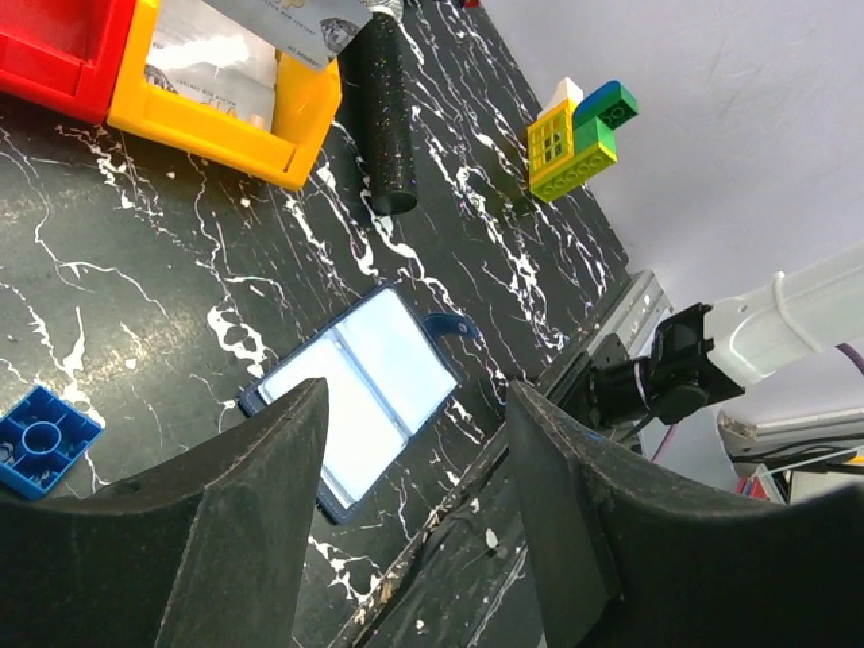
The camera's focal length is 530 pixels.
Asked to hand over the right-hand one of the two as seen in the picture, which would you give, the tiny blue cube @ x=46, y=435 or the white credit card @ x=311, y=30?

The white credit card.

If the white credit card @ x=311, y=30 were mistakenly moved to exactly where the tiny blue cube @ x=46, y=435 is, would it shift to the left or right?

Left.

